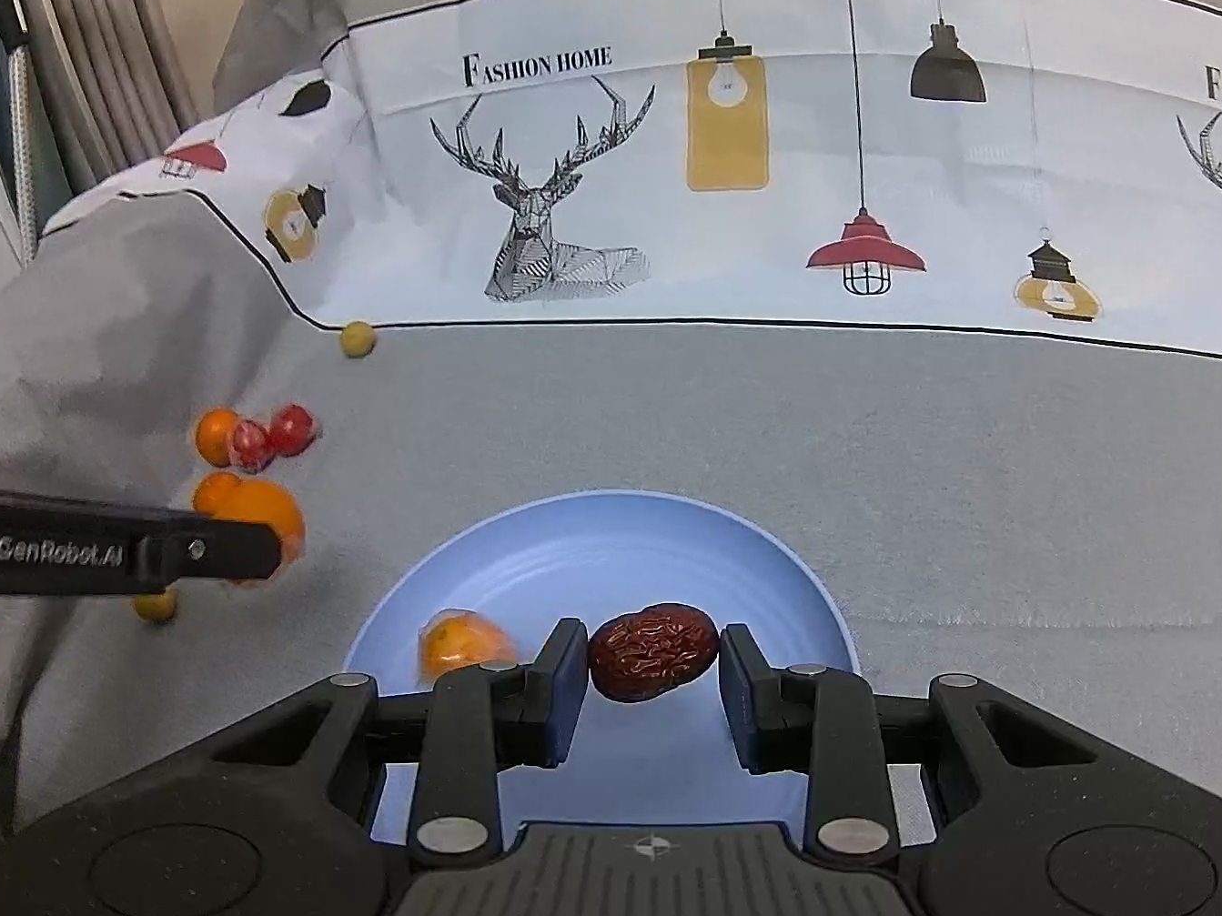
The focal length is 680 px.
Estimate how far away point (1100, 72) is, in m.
0.357
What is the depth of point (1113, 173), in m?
0.379
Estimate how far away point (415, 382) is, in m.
0.419
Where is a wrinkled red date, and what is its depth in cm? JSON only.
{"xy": [654, 652], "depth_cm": 14.0}
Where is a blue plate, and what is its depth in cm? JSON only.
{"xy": [589, 552], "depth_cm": 29.4}
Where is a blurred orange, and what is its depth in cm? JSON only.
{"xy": [466, 643], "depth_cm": 23.6}
